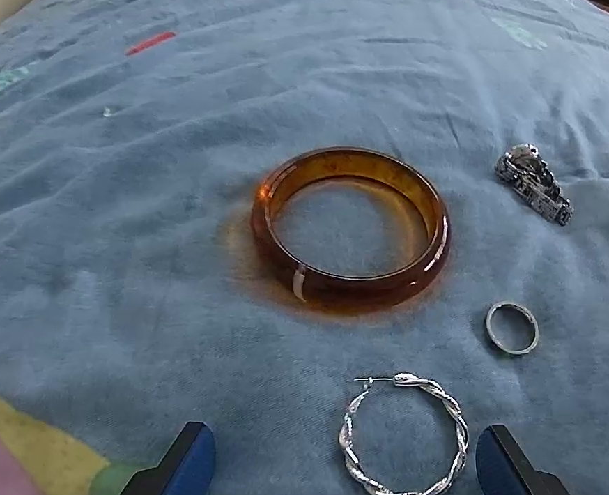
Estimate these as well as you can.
**Taking depth into account, what's the distance between the spot at pixel [334, 254] and the spot at pixel [378, 468]?
1: 8 cm
2: 15 cm**
1

**Along the viewing direction, how far away is the spot at pixel [417, 354]?
1: 7 cm
2: 13 cm**
2

**Which is the closer of the two, the spot at pixel [136, 434] or the spot at pixel [334, 254]?
1: the spot at pixel [136, 434]
2: the spot at pixel [334, 254]**
1

**Distance of the spot at pixel [378, 468] from the lens?
1: 11 cm
2: 5 cm**
1

**Depth reading at the spot at pixel [228, 138]?
1: 37 cm
2: 20 cm**
2

**Guess how far the spot at pixel [30, 463] is from the lens.
1: 5 cm
2: 11 cm
3: 2 cm
4: 1 cm**
2

**What distance separates the spot at pixel [394, 316] from the camera?
1: 4 cm
2: 14 cm
3: 7 cm
4: 27 cm**
2

